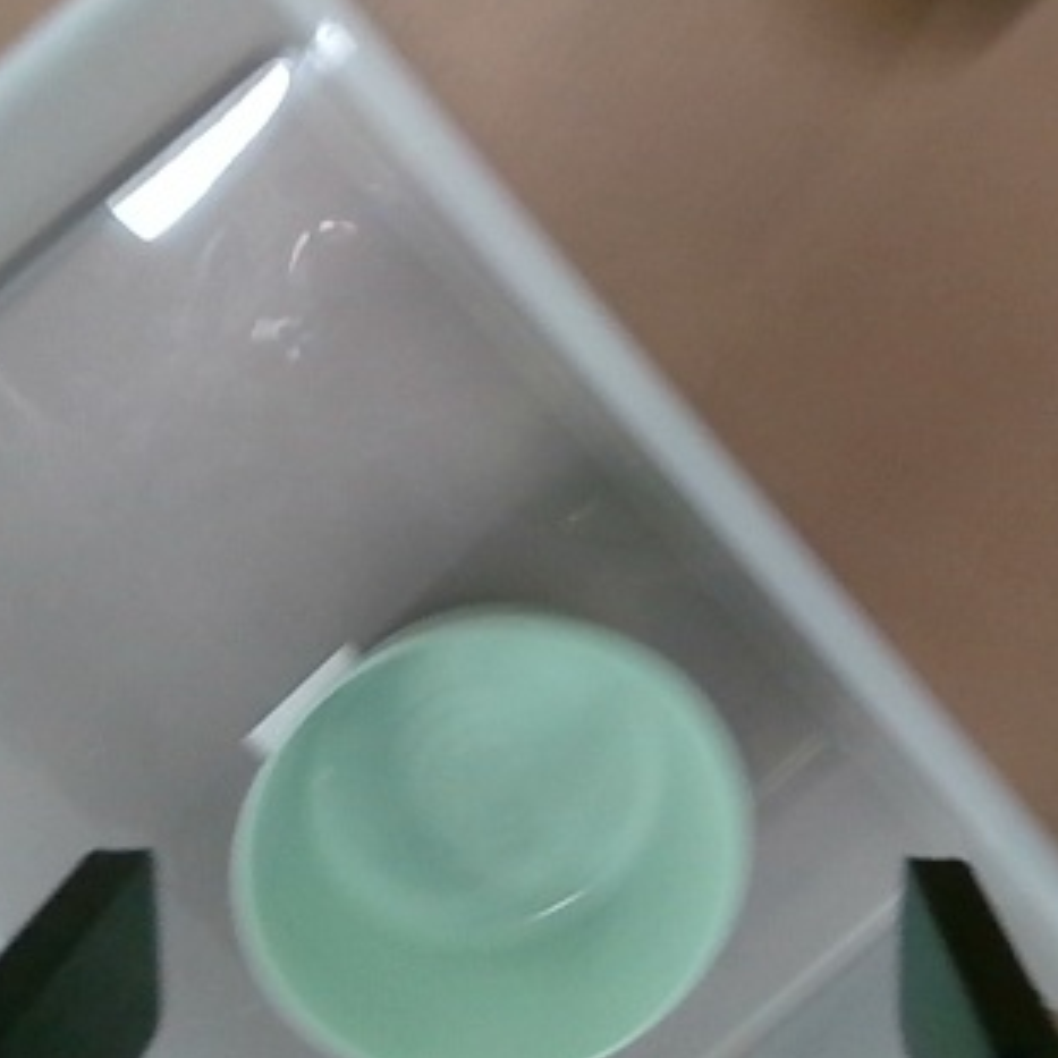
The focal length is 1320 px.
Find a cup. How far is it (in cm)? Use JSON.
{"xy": [488, 872], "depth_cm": 35.3}
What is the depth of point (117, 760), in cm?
33.7
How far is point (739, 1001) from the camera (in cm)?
37.4
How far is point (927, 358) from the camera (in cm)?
34.9
